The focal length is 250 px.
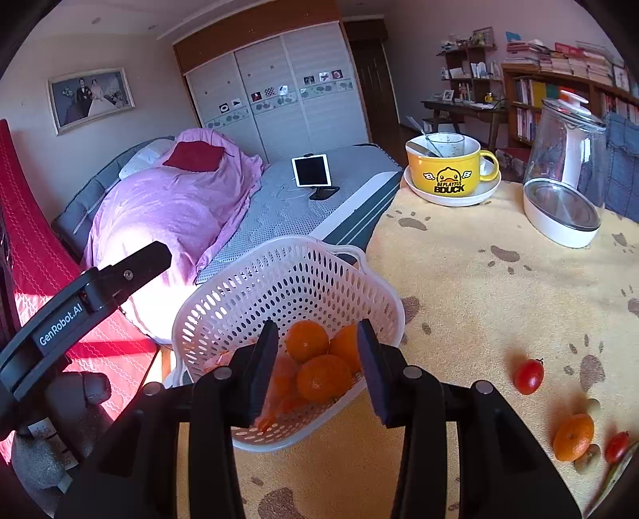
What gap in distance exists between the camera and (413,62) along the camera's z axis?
262.9cm

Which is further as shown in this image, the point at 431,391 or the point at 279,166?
the point at 279,166

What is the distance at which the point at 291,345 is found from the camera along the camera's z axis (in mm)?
196

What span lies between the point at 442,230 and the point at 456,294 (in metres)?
0.119

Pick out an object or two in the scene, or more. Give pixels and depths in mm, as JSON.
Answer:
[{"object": "yellow cloth", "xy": [479, 303], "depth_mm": 208}, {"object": "white basket", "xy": [239, 295], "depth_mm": 243}]

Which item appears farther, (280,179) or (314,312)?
(280,179)

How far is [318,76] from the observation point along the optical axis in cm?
264.3

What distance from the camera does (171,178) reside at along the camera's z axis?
3.838 ft

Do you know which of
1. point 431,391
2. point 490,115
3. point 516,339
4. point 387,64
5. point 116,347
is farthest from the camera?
point 387,64

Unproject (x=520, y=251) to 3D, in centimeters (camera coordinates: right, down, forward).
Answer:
(26.2, -1.5, 23.6)

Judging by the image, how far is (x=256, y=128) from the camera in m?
3.112

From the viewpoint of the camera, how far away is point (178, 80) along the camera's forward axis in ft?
7.884

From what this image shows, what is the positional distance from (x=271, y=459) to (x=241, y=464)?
0.029m

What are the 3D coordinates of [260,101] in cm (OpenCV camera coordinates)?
(-79.9, -229.1, 287.0)

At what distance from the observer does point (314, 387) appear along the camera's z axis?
0.516 feet

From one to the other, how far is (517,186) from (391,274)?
1.066ft

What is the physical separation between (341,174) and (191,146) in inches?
48.90

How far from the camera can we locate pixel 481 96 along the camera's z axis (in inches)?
57.49
